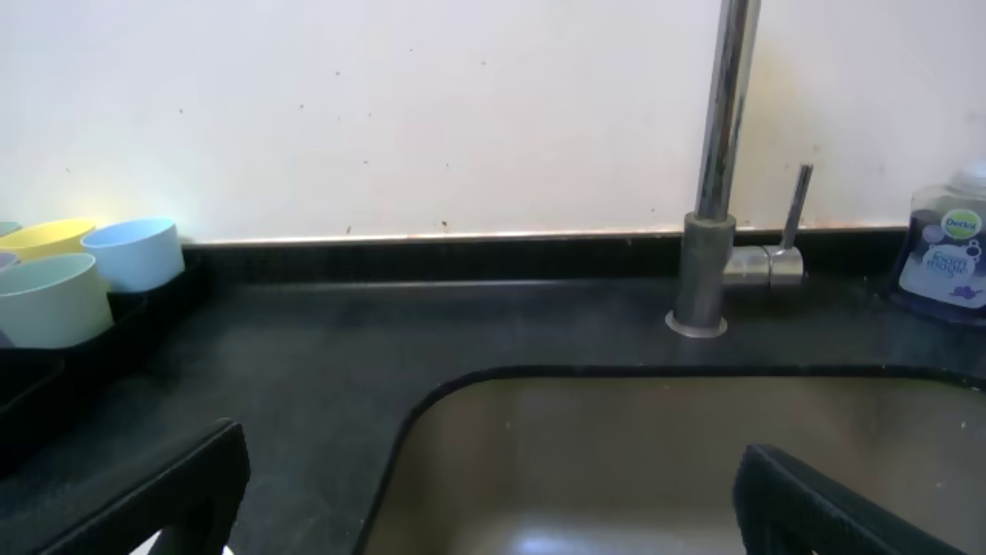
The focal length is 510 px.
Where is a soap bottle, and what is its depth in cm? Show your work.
Pixel: (940, 270)
Edges: (936, 185), (936, 316)
Span in pixels = 316 − 185 = 131 px
True span ≈ 11.1 cm
Distance from the camera = focal length × true span / span in pixels = 510 × 11.1 / 131 = 43.2 cm
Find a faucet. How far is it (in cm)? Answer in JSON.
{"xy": [717, 264], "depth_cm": 39.1}
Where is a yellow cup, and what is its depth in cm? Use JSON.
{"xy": [39, 241], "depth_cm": 49.1}
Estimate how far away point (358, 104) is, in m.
0.470
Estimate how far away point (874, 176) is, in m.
0.475
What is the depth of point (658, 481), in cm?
42.6
